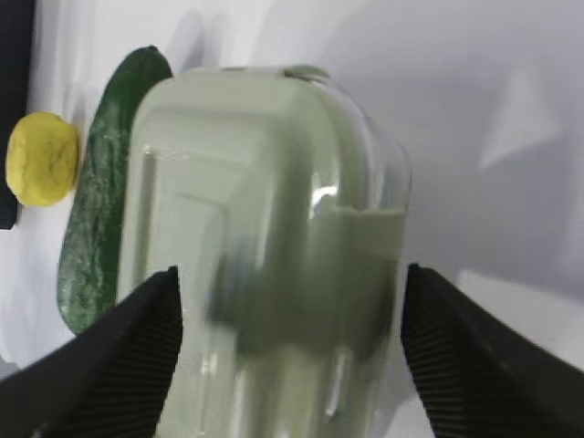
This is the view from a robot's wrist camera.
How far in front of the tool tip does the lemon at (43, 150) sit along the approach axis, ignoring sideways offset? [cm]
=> 20.8
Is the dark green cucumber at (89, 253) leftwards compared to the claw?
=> Yes
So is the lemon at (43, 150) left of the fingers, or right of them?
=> left
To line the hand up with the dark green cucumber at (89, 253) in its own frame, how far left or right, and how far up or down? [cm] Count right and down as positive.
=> (-10.6, 5.2)
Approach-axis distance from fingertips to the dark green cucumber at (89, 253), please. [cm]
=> 11.3
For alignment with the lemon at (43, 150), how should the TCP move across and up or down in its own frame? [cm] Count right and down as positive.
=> (-16.9, 2.5)
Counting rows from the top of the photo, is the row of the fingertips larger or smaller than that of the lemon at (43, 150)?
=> Larger
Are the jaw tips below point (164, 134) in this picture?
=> Yes
